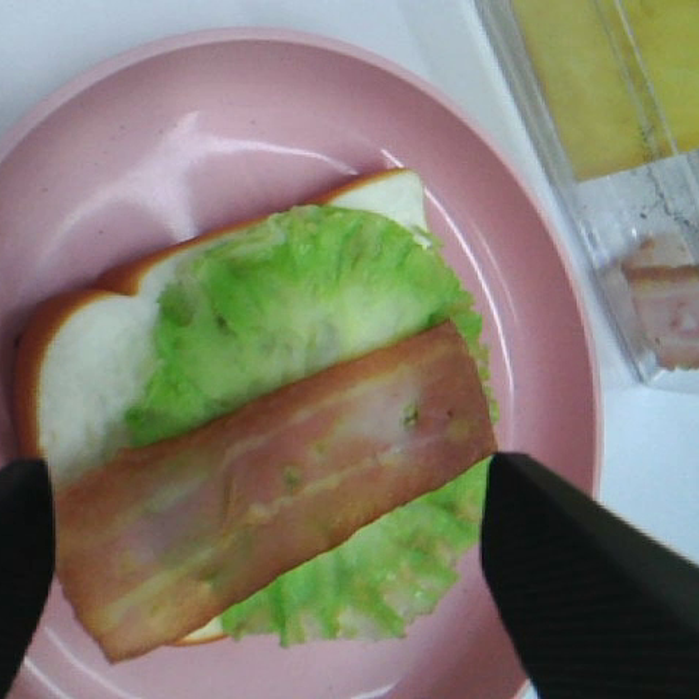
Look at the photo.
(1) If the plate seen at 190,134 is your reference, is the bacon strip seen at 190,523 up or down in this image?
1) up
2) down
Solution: 2) down
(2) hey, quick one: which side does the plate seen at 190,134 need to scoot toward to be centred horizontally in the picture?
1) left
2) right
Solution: 2) right
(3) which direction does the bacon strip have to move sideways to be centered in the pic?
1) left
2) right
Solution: 2) right
